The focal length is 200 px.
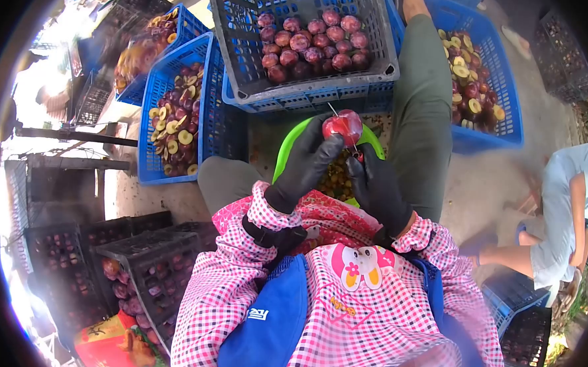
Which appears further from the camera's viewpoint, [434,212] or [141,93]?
[141,93]

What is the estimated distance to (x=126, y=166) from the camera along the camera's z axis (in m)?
1.003

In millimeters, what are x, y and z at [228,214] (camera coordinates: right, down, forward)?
(-155, 71, 455)

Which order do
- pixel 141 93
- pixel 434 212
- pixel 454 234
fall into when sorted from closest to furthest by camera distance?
pixel 434 212
pixel 454 234
pixel 141 93

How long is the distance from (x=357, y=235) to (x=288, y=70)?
0.464m

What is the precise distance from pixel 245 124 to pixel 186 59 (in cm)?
42.8

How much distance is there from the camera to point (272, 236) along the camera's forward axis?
13.09 inches

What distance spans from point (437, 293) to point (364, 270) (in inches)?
4.68

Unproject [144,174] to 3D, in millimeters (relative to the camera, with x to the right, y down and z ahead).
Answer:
(-598, -44, 650)

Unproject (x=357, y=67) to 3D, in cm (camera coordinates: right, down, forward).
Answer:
(16.2, -30.9, 45.7)

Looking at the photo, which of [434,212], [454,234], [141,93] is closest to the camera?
[434,212]

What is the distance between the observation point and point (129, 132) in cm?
107.2

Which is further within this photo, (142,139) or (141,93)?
(141,93)

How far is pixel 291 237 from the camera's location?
1.129ft

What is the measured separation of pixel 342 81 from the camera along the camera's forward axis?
1.172 feet

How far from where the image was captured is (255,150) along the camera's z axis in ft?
2.721

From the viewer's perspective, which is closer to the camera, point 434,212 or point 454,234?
point 434,212

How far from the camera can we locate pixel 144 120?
64.5cm

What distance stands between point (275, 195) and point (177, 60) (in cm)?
84.6

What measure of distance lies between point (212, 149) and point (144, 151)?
0.322 m

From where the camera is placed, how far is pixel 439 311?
0.522 ft

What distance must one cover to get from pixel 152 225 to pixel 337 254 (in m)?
0.942

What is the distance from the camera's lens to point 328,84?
367 mm
